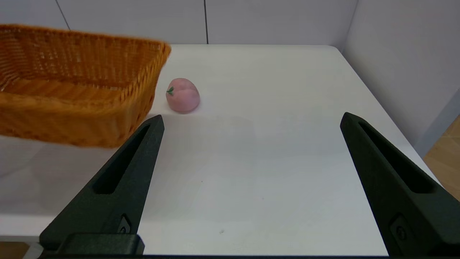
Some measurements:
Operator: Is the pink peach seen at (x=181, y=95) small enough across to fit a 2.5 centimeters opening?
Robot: No.
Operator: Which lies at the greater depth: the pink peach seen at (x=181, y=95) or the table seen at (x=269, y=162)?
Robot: The pink peach.
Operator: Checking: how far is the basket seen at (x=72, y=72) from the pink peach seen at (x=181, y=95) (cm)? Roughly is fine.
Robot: 19 centimeters.
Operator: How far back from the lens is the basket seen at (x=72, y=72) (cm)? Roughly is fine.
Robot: 39 centimeters.
